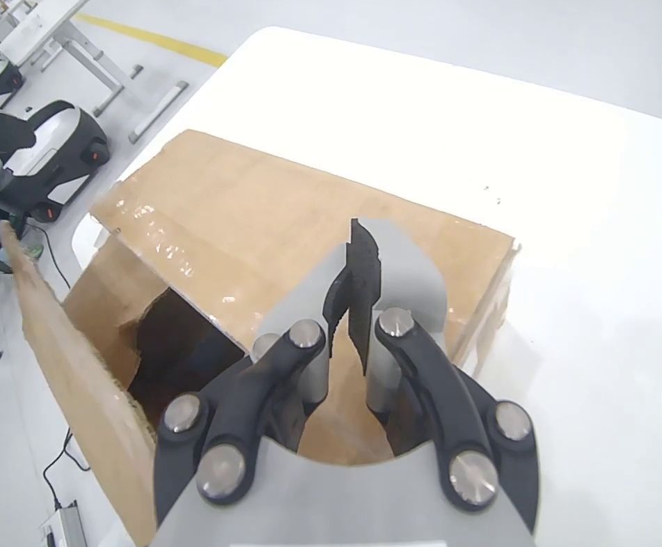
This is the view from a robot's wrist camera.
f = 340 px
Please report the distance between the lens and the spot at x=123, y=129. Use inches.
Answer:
80.4 inches
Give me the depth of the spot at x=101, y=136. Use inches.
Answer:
75.8 inches
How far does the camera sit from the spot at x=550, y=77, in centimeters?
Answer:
100.9 centimeters
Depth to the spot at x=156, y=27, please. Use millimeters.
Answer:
2488 millimeters
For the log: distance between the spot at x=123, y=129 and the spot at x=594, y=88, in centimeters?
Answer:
242.2 centimeters
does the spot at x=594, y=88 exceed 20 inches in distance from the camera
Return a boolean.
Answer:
True
